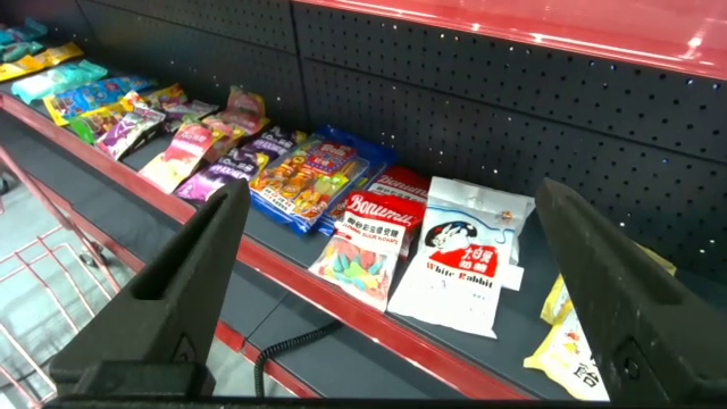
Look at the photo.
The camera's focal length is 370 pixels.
Operator: How far does point column 222, row 130 lie from the point of view of this shot? (Unit: inches)
Robot: Point column 222, row 130 appears at a camera distance of 30.4 inches.
Operator: distance from camera to point column 634, row 42? (Unit: inches)
Robot: The distance from the camera to point column 634, row 42 is 6.5 inches.
Operator: What is the distance between the camera and point column 674, row 51? (Unit: inches)
Robot: Relative to the camera, point column 674, row 51 sits at a depth of 6.3 inches.
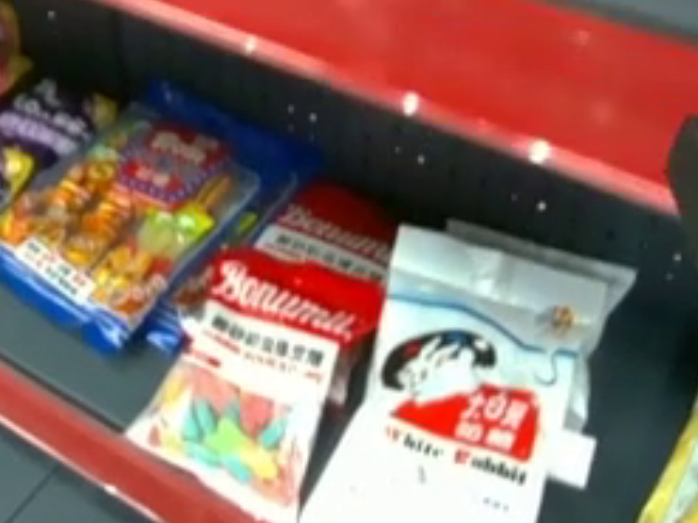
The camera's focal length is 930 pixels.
Operator: How far does point column 425, row 12 lie from the point of view of this shot? (Unit: inches)
Robot: Point column 425, row 12 appears at a camera distance of 10.4 inches.
Operator: distance from camera to point column 66, row 337? (Unit: inches)
Robot: The distance from the camera to point column 66, row 337 is 26.1 inches.
Operator: What is the distance between the camera and point column 193, row 329? (Unit: inches)
Robot: Relative to the camera, point column 193, row 329 sits at a depth of 26.6 inches.
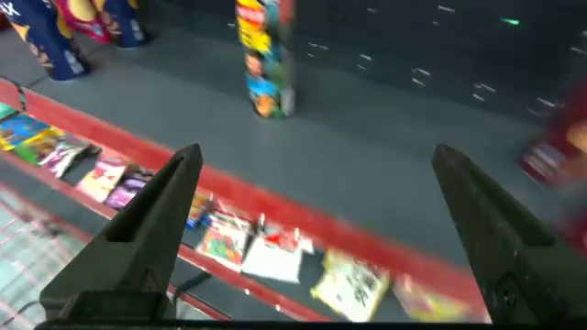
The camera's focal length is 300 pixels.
Operator: How far does point column 529, row 250 lie from the point of view of this shot? (Unit: inches)
Robot: Point column 529, row 250 appears at a camera distance of 2.9 inches.
Operator: distance from camera to point column 507, row 57? (Unit: inches)
Robot: The distance from the camera to point column 507, row 57 is 17.1 inches.
Operator: What is the distance between the camera and point column 145, row 140? (Unit: inches)
Robot: Relative to the camera, point column 145, row 140 sits at a depth of 16.9 inches.
